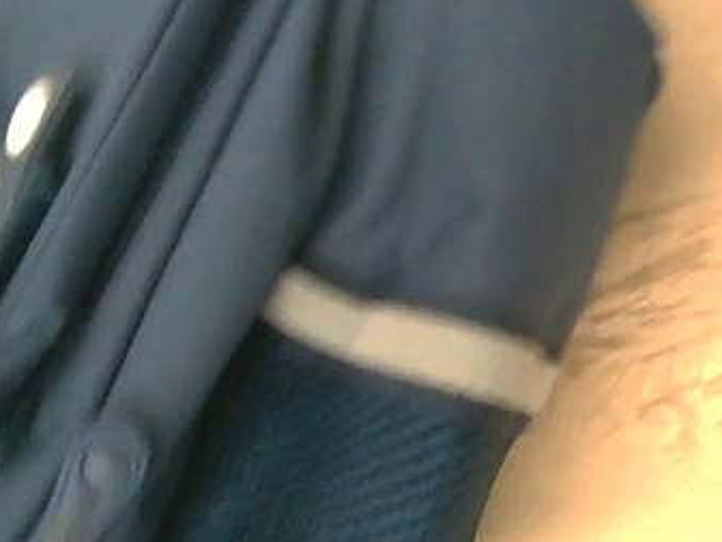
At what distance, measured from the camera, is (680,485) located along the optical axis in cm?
19.4

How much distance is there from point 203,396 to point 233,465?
0.052ft

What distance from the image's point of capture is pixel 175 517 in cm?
17.0

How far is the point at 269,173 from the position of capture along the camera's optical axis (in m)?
0.168

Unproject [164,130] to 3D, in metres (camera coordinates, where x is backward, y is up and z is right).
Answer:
(-0.180, 0.029, -0.040)

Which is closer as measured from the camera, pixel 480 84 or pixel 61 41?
pixel 480 84

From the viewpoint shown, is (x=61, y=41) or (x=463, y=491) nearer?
(x=463, y=491)

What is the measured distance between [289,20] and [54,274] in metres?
0.069

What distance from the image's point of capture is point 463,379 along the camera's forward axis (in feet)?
0.521

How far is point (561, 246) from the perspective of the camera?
0.164 m

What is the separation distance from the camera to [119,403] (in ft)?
0.543

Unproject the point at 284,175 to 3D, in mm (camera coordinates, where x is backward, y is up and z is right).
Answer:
(-168, 18, -15)

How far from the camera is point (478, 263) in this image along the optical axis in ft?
0.524

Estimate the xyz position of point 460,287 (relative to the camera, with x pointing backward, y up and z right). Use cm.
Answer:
(-16.0, -0.3, 1.9)

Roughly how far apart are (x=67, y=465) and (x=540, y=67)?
0.384 ft

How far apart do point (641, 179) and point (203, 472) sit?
128 mm

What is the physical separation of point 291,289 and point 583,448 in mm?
90

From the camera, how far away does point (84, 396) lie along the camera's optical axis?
172 millimetres

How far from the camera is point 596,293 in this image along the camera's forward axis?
0.703 ft

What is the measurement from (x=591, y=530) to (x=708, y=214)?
0.083 metres
